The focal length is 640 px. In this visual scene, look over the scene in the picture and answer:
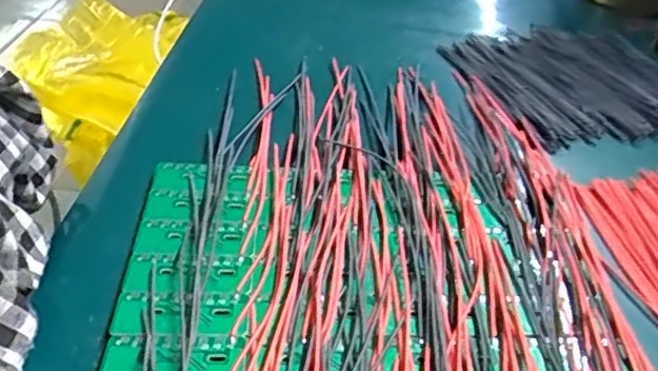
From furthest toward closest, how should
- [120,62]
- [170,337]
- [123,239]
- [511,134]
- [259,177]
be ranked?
[120,62], [511,134], [259,177], [123,239], [170,337]

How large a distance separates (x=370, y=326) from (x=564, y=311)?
0.078 m

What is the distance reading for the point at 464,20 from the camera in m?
0.459

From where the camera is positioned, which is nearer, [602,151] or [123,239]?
[123,239]

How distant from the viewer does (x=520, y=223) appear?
28.2cm

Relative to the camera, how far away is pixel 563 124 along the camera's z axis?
34.9cm

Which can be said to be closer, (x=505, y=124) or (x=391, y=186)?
(x=391, y=186)

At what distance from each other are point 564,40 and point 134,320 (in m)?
0.318

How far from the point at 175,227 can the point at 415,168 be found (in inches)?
4.53

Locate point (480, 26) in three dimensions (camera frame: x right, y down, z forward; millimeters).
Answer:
(106, -111, 447)

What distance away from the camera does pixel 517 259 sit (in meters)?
0.265

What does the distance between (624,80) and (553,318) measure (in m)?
0.198

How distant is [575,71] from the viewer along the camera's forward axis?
38.9cm

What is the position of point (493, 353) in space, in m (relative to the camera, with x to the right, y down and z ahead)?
(0.060, 0.061, 0.229)

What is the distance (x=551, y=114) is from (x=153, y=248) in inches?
8.99

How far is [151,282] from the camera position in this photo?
0.249 metres

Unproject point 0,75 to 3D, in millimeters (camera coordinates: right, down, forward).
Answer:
(-129, -43, 259)

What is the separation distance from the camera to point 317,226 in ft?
0.904

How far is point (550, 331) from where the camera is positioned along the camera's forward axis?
9.33 inches

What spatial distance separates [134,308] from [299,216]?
79 mm

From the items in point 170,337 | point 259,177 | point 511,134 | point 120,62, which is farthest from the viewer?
point 120,62

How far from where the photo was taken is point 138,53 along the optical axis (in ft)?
3.010
